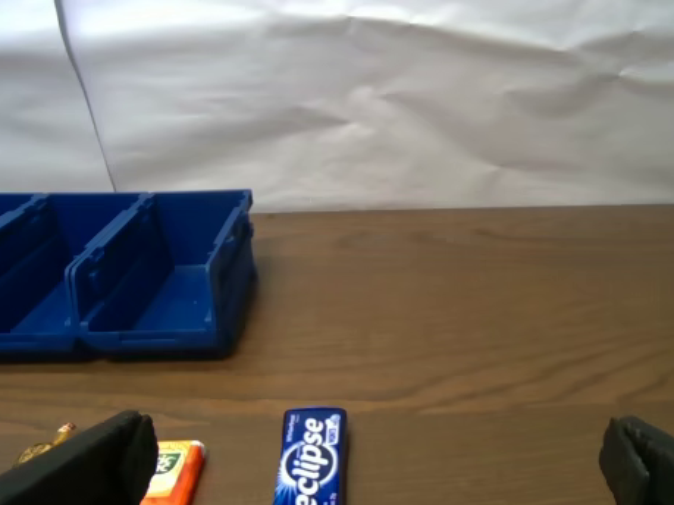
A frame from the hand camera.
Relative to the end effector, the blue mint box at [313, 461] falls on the left.
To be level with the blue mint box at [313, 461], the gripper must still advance 11 centimetres.
